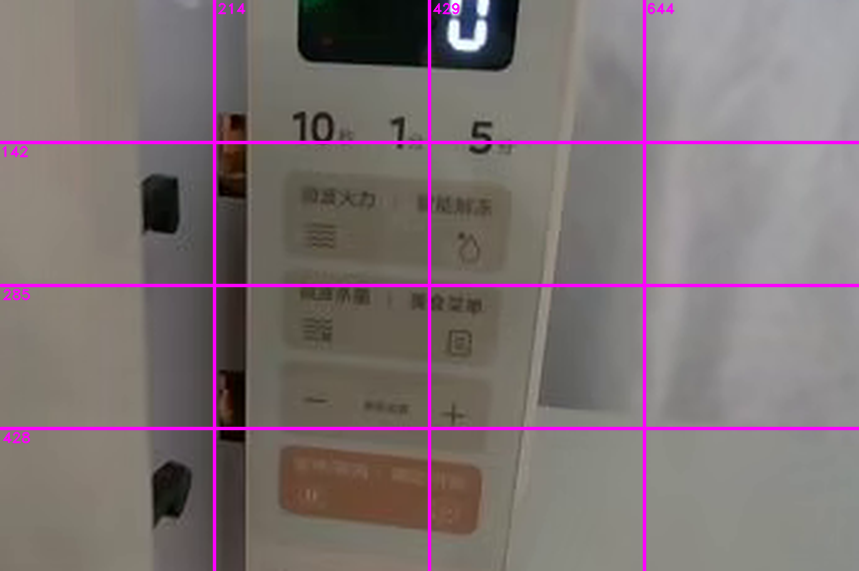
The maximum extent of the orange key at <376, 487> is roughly 2.3 inches.
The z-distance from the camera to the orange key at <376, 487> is 11.2 inches.
